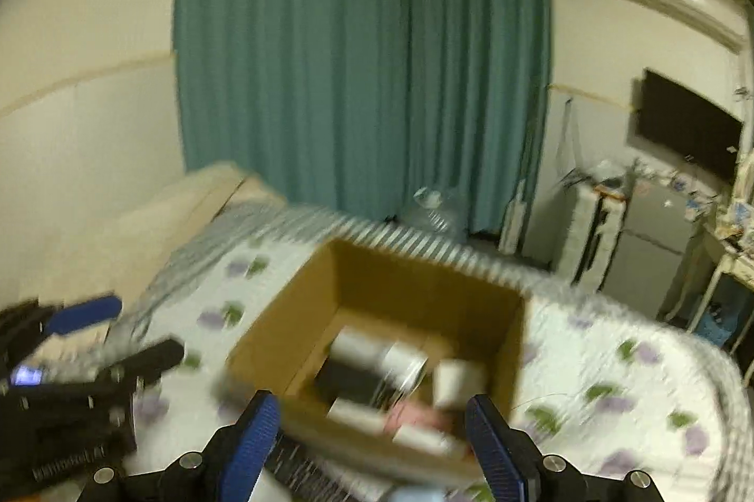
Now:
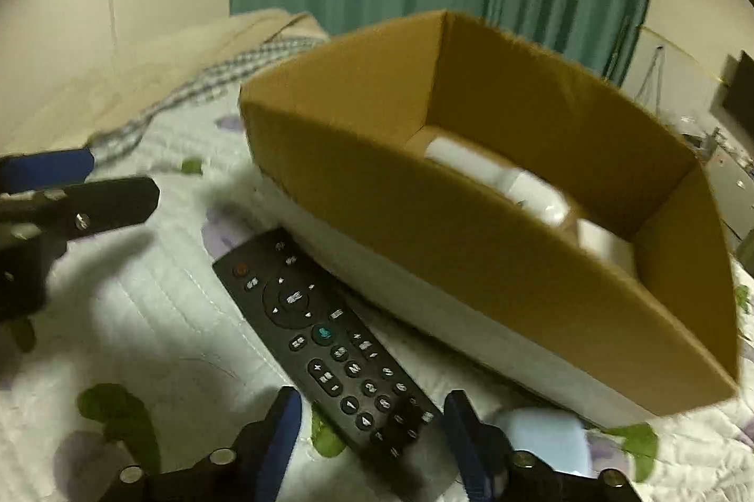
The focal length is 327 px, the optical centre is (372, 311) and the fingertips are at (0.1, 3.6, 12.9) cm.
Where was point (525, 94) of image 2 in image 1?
[394, 283]
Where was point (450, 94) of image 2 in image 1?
[348, 287]
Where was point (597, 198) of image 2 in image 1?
[461, 336]
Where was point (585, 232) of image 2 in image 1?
[440, 375]
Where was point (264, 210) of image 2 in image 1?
[245, 396]
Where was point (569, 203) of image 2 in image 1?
[433, 352]
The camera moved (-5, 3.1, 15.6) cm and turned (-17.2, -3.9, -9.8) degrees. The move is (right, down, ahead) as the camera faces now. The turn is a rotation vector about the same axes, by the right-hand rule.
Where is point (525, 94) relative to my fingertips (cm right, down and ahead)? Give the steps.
Match in image 1: (394, 283)
Lens distortion: too large to triangulate
Depth ≈ 18.0 cm
Right of the camera ≈ 11.2 cm
Down from the camera ≈ -15.9 cm
Offset = (right, down, depth) - fingertips = (11.2, -15.9, 18.0) - (0.1, 3.6, 12.9) = (11.1, -19.5, 5.1) cm
Between the fingers? no
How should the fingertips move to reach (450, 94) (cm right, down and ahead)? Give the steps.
Match in image 1: (348, 287)
Lens distortion: too large to triangulate
Depth ≈ 21.5 cm
Right of the camera ≈ 6.2 cm
Down from the camera ≈ -17.4 cm
Offset = (right, down, depth) - fingertips = (6.2, -17.4, 21.5) - (0.1, 3.6, 12.9) = (6.1, -21.0, 8.6) cm
Between the fingers? no
